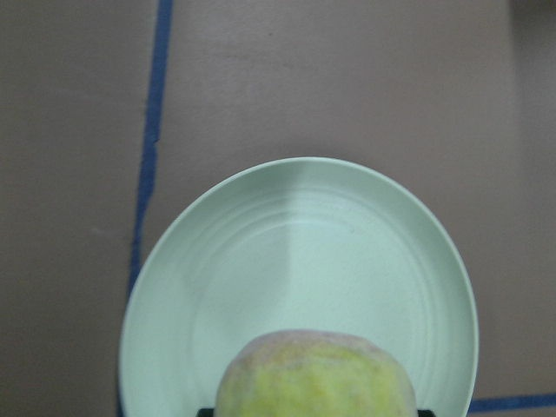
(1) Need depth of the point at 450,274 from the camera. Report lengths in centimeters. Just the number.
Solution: 27.8
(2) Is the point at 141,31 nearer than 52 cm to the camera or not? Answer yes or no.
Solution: Yes.
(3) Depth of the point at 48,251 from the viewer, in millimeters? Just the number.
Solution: 241
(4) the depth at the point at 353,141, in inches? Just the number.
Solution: 11.8
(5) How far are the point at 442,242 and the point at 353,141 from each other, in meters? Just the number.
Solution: 0.096
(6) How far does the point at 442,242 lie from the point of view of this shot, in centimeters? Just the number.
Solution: 27.5
